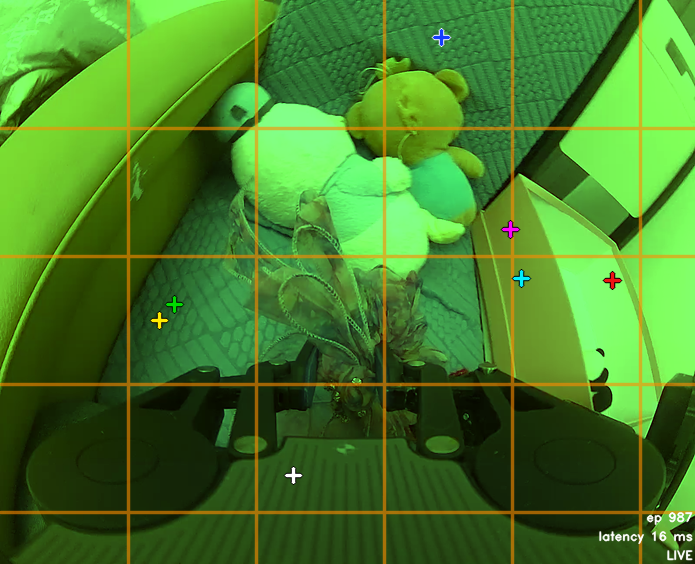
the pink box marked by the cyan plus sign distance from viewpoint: 14 inches
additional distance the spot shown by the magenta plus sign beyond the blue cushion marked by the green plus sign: 5 inches
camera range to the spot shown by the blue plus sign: 11 inches
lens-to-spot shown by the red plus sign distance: 18 inches
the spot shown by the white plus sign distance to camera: 2 inches
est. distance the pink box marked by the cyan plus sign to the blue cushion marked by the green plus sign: 15 inches
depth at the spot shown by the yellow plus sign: 10 inches
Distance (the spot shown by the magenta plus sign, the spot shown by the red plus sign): 12 inches
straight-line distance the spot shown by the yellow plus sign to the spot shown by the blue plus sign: 16 inches
